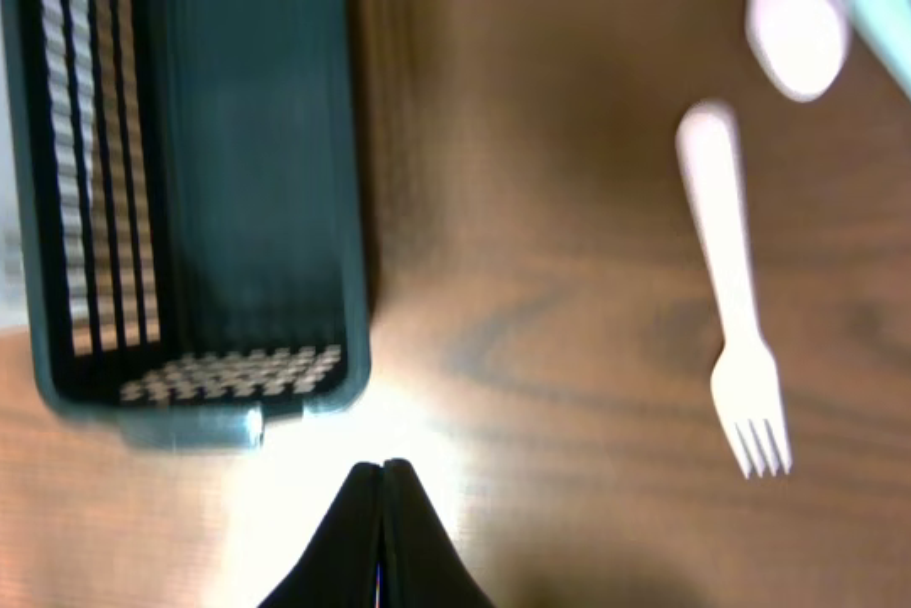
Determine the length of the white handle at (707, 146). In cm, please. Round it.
11

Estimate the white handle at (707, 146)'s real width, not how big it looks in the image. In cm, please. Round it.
2

